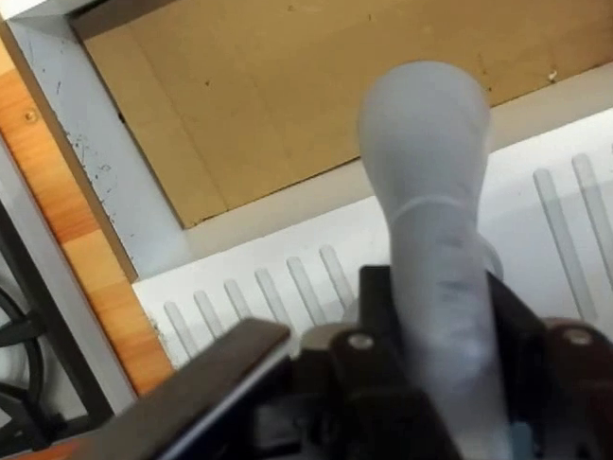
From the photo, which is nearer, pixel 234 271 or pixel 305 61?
pixel 234 271

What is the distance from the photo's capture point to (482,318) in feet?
0.449

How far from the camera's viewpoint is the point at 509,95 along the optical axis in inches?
15.95

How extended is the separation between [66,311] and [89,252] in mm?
33

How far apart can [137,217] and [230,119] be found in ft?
0.270

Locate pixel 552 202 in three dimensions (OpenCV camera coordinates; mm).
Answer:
(114, -13, 321)

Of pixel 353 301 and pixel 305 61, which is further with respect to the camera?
pixel 305 61

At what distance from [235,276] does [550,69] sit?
0.215 meters

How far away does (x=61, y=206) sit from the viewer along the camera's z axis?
36.3 cm

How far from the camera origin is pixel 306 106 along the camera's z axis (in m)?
0.418

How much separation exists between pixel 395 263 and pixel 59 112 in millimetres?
270

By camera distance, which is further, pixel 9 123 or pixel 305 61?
pixel 305 61

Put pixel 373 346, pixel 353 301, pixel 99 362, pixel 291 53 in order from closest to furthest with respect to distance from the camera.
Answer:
pixel 373 346
pixel 353 301
pixel 99 362
pixel 291 53

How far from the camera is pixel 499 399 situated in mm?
130

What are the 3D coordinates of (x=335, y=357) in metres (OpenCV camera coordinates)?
(0.005, 0.022, 0.119)

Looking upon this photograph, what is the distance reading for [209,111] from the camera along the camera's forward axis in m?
0.426

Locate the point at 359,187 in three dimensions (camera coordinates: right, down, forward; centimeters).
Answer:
(2.7, -2.2, 36.1)

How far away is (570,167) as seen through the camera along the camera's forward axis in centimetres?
31.5

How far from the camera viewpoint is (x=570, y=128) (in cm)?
31.1

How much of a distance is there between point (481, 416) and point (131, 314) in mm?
280

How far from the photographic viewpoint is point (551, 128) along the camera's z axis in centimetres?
31.7

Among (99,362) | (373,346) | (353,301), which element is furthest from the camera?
(99,362)

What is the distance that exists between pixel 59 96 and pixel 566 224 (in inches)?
10.52
